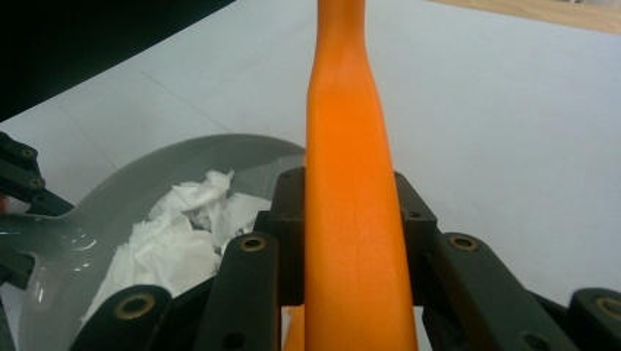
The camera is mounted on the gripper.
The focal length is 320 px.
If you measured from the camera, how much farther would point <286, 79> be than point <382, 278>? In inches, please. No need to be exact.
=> About 10 in further away.
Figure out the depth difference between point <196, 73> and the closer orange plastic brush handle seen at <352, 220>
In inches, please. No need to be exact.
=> Point <196, 73> sits 11 in further back.
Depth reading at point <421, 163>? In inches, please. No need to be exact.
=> Depth: 9 in.
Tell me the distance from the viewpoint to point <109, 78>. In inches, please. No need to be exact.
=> Somewhere near 15 in.
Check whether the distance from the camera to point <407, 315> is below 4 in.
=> yes
